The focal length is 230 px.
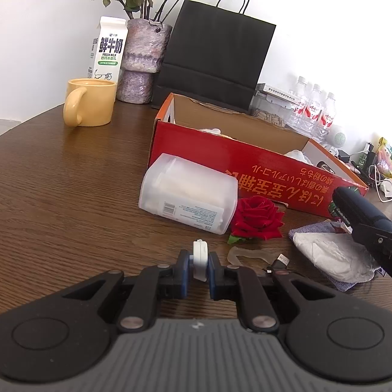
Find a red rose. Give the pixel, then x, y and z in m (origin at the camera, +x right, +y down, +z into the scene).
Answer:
(257, 217), at (0.056, 0.020, 0.202)

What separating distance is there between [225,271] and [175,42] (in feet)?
1.893

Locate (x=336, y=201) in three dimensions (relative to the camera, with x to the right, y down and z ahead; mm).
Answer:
(160, 6, 222)

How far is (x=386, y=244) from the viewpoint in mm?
128

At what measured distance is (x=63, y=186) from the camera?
206 millimetres

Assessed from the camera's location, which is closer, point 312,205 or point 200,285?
point 200,285

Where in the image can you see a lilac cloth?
(311,231)

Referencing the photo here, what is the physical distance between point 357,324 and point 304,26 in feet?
2.639

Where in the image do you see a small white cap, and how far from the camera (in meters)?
(199, 256), 0.140 meters

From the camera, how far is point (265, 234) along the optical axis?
19.9 centimetres

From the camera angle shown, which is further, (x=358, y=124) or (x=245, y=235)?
(x=358, y=124)

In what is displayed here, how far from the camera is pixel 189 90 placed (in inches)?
21.57

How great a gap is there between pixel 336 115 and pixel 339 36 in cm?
30.4

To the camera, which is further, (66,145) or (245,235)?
(66,145)

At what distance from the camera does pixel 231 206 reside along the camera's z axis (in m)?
0.192

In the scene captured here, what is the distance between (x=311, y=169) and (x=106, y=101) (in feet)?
1.131

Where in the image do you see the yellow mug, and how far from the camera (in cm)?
(89, 100), 32.5 cm

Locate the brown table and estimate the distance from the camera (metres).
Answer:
(49, 211), 0.172 metres

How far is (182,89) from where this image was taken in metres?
0.547

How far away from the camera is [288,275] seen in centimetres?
8.7

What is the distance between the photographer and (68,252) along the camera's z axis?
14.5 centimetres

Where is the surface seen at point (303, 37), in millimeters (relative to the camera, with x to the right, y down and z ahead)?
(342, -514, 531)

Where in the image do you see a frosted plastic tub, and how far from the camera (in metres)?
[187,196], 0.189 metres
